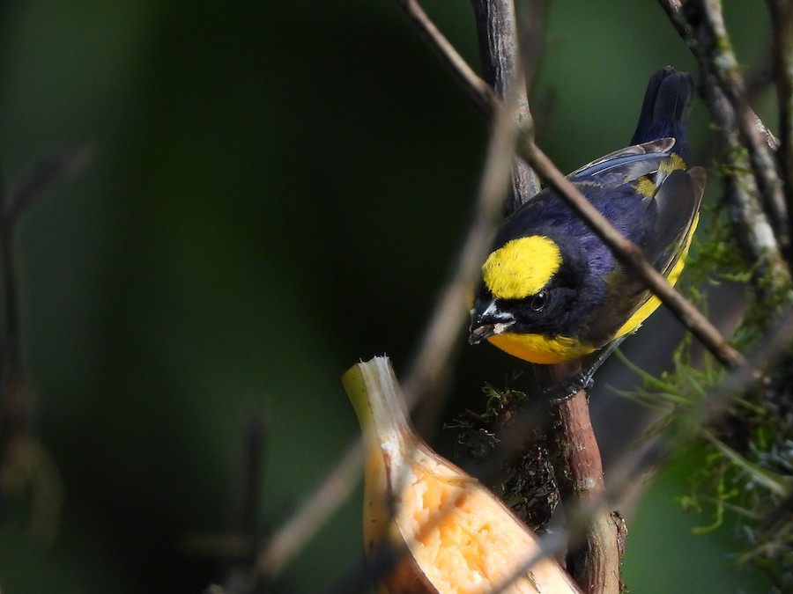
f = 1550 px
Test: the peeled banana seen at [434, 508] width greater than 8.5 cm? Reply YES or NO. NO.
What depth would a depth sensor at the camera report for the peeled banana seen at [434, 508]? 48.5 cm.
